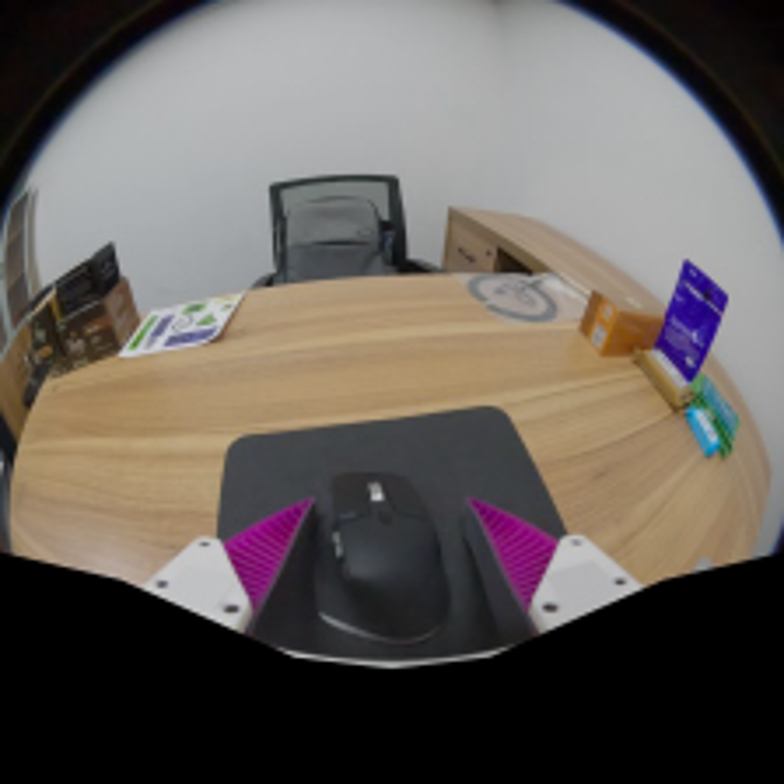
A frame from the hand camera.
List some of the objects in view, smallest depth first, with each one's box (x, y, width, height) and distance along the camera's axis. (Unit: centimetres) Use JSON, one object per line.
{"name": "black computer mouse", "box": [315, 472, 133, 172], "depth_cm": 13.3}
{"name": "black mouse pad", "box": [217, 406, 347, 256], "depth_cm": 23.9}
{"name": "brown cardboard box", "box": [581, 290, 84, 67], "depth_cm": 34.1}
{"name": "white printed paper", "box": [119, 294, 126, 63], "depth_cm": 37.7}
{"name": "black office chair", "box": [252, 175, 189, 112], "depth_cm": 74.6}
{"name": "wooden cabinet", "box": [444, 206, 221, 106], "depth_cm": 95.7}

